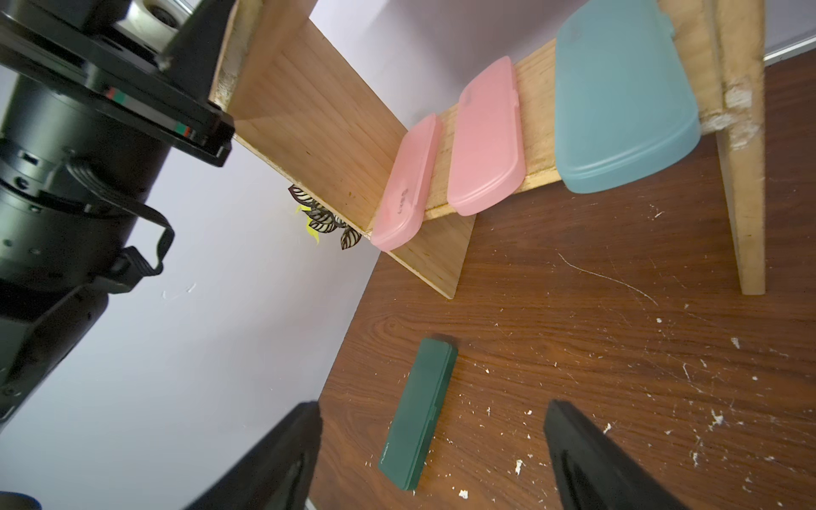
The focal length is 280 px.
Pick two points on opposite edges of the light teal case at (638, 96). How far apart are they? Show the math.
Actual span ≈ 9.8 cm
Opposite edges: (555, 96), (694, 96)
Span in the image = 694 - 555 = 139 px
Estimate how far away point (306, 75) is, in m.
0.399
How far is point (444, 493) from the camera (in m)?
0.376
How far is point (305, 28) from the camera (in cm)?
40.6
